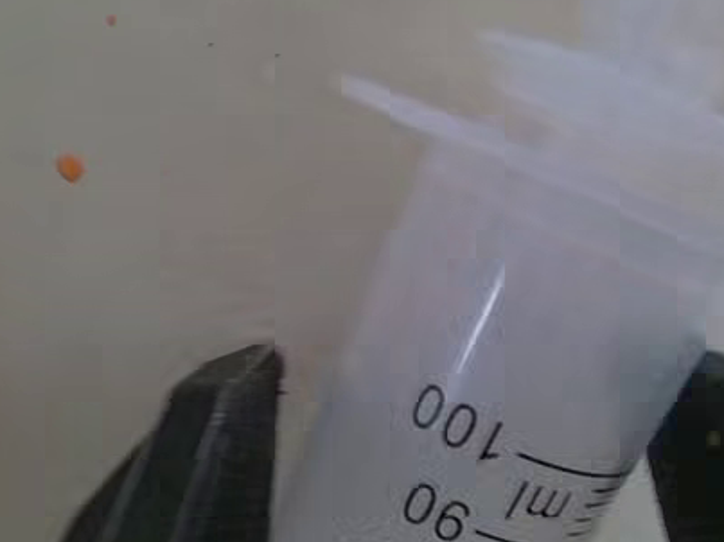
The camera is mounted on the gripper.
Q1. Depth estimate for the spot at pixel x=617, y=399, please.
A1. Roughly 7.4 cm

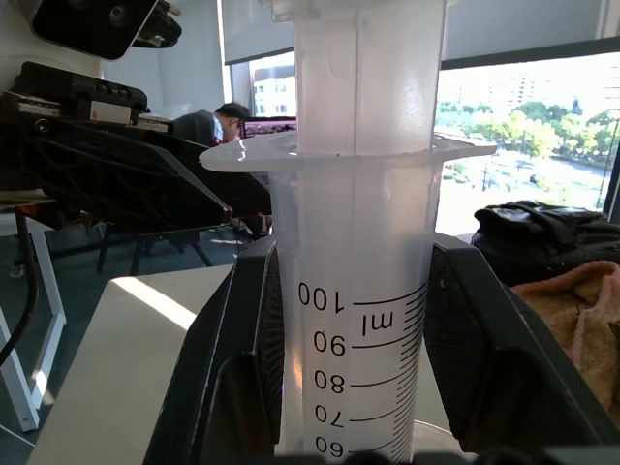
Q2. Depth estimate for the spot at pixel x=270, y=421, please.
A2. Roughly 6.9 cm

